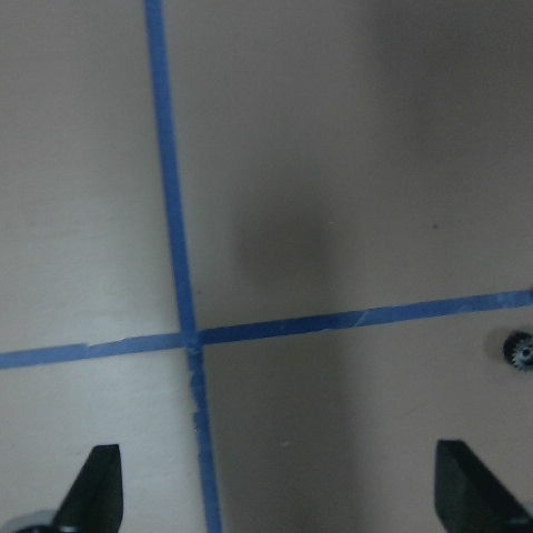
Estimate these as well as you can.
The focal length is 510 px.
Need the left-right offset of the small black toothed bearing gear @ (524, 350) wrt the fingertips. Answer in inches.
6.4 in right
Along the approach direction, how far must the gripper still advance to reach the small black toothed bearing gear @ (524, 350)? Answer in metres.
0.153 m
